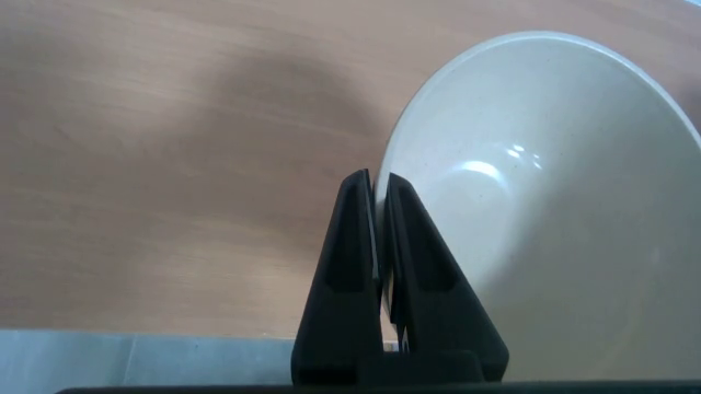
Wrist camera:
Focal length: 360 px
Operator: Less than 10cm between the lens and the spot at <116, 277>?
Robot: no
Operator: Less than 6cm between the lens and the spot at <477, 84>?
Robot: no
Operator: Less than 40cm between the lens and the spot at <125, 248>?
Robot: yes
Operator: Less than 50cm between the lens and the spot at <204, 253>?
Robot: yes
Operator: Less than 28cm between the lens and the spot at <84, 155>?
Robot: yes
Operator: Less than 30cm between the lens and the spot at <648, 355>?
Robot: yes
